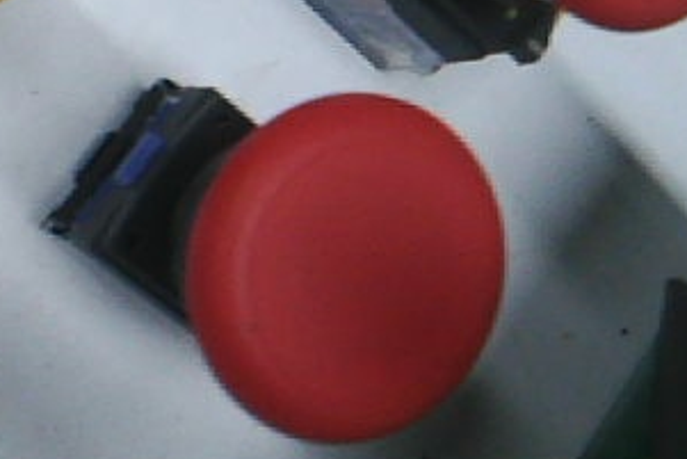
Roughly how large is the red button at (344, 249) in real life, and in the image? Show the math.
True size ≈ 3.8 cm
Edges: (344, 94), (344, 439)
Size in pixels = 439 − 94 = 345 px
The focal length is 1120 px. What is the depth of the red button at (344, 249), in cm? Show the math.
Distance = focal length × true size ÷ size in pixels = 1120 × 3.8 ÷ 345 = 12.3 cm
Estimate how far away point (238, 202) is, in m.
0.120
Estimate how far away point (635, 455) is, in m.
0.156
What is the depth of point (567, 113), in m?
0.228
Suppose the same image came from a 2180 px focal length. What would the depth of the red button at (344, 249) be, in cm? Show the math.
Distance = focal length × true size ÷ size in pixels = 2180 × 3.8 ÷ 345 = 24.0 cm
